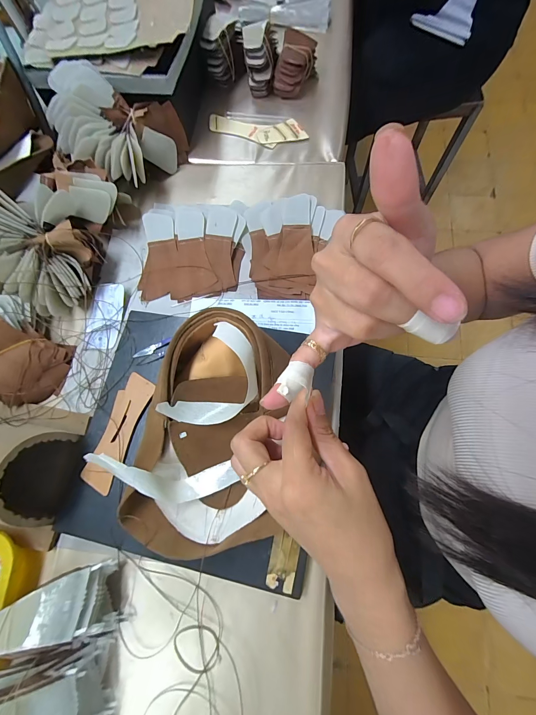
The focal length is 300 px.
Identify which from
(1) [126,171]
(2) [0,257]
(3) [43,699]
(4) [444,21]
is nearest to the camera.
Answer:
(3) [43,699]

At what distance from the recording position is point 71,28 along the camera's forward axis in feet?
1.561

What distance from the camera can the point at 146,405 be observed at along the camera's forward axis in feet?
1.299

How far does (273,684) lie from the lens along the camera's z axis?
0.327 m

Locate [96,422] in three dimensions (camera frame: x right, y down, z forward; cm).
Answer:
(-23.0, 8.7, 40.3)

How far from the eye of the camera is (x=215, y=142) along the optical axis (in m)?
0.571

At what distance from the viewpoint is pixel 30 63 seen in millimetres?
472

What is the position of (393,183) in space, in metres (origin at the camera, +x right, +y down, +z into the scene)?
(0.057, -0.079, 0.137)

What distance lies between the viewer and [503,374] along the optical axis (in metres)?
0.223

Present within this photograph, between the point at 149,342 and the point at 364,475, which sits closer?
the point at 364,475

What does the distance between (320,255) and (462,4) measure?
3.111ft

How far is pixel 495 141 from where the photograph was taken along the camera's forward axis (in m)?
1.417

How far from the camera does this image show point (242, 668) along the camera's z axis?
1.085 ft

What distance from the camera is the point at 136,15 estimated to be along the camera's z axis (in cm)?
47.9

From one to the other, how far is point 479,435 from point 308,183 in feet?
1.546

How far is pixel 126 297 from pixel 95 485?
10.70 inches

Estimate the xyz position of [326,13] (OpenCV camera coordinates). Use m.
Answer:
(0.121, -0.711, 0.622)

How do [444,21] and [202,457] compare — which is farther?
[444,21]

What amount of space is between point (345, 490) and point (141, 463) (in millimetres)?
236

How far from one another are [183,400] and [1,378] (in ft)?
0.873

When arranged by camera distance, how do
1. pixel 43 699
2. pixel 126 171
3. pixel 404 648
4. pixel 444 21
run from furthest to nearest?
pixel 444 21, pixel 126 171, pixel 43 699, pixel 404 648

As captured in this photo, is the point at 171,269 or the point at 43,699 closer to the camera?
the point at 43,699

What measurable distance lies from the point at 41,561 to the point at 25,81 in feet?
2.384
